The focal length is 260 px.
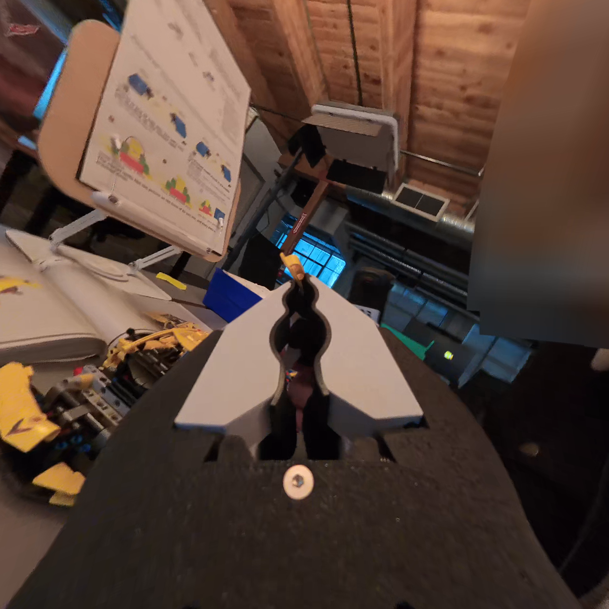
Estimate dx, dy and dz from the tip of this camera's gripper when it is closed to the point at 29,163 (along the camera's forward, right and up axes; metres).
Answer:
(1.184, -1.438, 0.722)

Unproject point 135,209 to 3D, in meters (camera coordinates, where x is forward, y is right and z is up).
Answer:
(0.385, -0.254, 0.143)

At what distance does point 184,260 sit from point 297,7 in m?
2.864

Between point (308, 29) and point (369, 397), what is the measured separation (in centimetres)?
417.1

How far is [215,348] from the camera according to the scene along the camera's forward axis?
8.6 centimetres

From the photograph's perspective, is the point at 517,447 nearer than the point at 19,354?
No

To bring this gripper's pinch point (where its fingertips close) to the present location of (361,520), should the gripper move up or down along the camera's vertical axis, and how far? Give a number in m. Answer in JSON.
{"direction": "down", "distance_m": 0.052}

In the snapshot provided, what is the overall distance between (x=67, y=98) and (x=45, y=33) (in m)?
0.055

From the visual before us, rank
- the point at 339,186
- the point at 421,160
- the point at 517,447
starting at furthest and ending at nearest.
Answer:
the point at 339,186 → the point at 421,160 → the point at 517,447

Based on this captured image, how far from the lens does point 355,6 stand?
2.458m

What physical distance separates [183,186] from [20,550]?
497 mm

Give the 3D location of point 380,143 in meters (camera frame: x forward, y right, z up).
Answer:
(0.749, 0.224, 0.473)

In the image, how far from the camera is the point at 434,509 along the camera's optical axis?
1.81 inches

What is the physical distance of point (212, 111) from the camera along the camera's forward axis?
519 mm

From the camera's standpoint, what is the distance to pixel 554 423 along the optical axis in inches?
9.31

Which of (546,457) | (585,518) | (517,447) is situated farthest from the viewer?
(517,447)

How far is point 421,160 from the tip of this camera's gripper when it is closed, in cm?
440.3

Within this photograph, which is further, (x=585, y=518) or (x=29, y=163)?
(x=29, y=163)

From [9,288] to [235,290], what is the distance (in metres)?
0.423

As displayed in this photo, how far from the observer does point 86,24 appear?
0.317 meters

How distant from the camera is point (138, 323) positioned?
0.981 ft

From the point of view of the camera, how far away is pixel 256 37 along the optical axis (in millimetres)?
3368

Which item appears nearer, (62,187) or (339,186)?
(62,187)

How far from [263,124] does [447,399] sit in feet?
18.148

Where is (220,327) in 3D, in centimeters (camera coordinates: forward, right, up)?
(57.6, -19.0, -5.3)

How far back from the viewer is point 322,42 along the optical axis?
117.15 inches

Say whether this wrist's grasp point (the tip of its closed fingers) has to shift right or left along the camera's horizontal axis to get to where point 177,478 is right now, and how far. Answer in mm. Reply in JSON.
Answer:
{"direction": "left", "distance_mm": 25}
